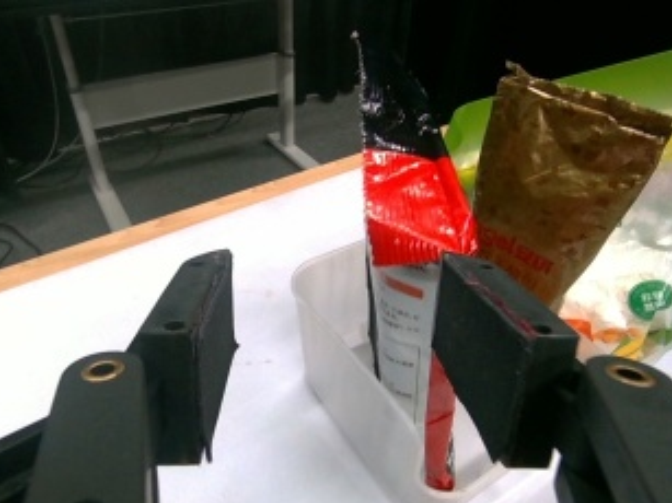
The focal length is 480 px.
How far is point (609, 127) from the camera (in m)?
0.220
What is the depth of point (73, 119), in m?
1.823
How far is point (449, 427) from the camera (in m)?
0.226
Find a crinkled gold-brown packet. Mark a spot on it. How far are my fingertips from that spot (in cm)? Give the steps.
Where the fingertips would meet: at (330, 294), depth: about 11.4 cm
Crinkled gold-brown packet: at (574, 143), depth: about 23.3 cm
Ahead = object depth - fingertip depth = 23.3 - 11.4 = 11.9 cm
Right of the fingertips: about 13.1 cm
Down from the fingertips: about -6.7 cm
Total distance = sqrt(ahead^2 + right^2 + down^2) = sqrt(11.9^2 + 13.1^2 + (-6.7)^2) = 18.9 cm
